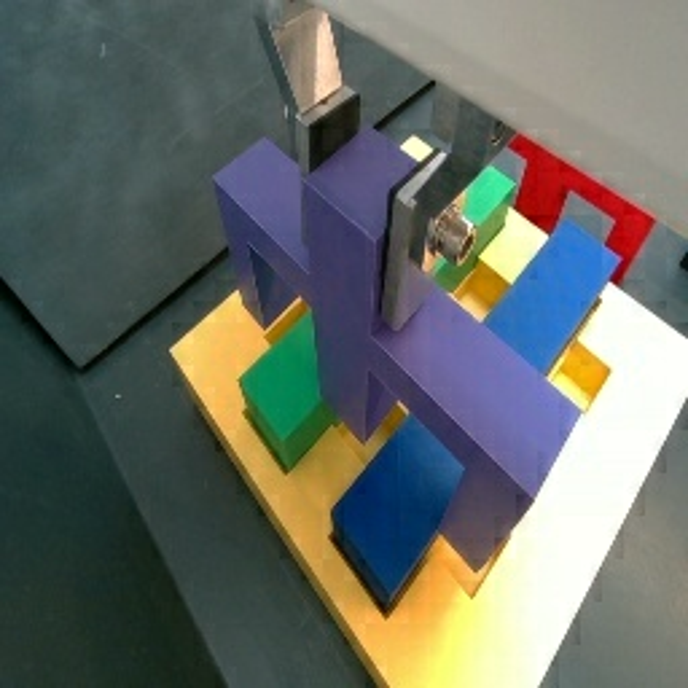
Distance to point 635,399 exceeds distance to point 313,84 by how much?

105 mm behind.

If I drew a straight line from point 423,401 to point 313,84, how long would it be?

roughly 82 mm

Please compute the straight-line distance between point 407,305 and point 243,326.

I'd say 154 mm.

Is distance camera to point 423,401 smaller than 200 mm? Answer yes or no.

Yes

